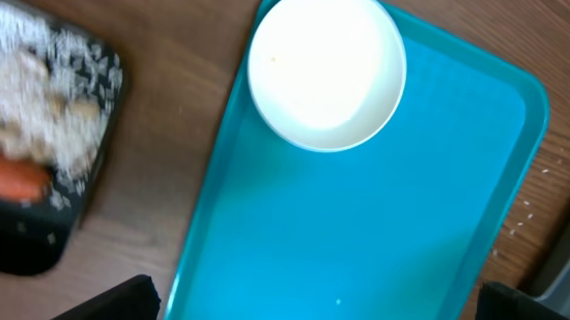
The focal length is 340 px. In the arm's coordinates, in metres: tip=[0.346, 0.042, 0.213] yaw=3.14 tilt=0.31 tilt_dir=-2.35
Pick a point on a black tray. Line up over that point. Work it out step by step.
Black tray: at (28, 229)
Where the gripper would land: (262, 156)
Offset right in the picture ≈ -0.192 m
Offset up in the picture ≈ -0.055 m
Picture right, in the arm's axes = (cos(yaw), sin(yaw)) = (cos(3.14), sin(3.14)) = (-1.000, 0.002)
Picture up, in the arm's axes = (-sin(yaw), cos(yaw)) = (-0.002, -1.000)
Move = offset right × picture right + offset up × picture up = -0.192 × (-1.000, 0.002) + (-0.055) × (-0.002, -1.000) = (0.192, 0.055) m
Goal = tip + move = (0.346, 0.042) + (0.192, 0.055) = (0.538, 0.097) m
Distance to move = √(0.192² + 0.055²) = 0.200 m
Lined up before the move (within 0.02 m)? 0.200 ≥ 0.02, so no
